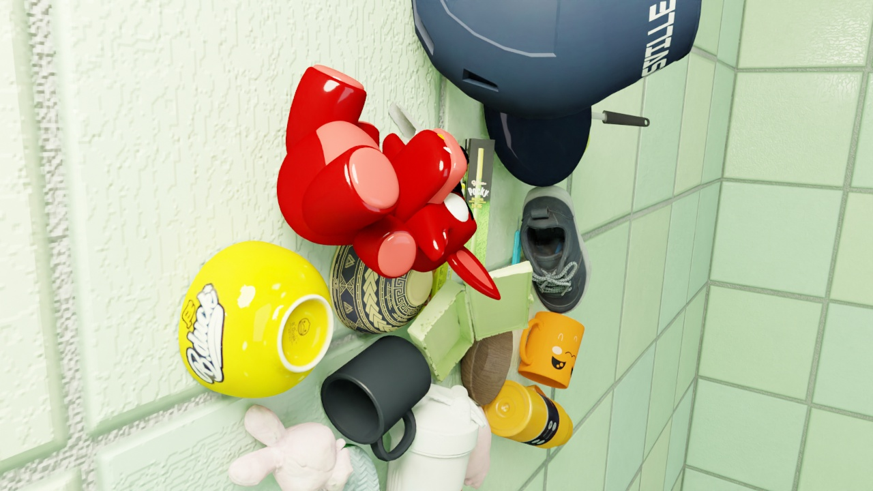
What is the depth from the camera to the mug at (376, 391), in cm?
58.3
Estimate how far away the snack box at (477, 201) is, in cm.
69.5
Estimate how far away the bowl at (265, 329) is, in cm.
46.1
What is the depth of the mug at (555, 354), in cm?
94.1
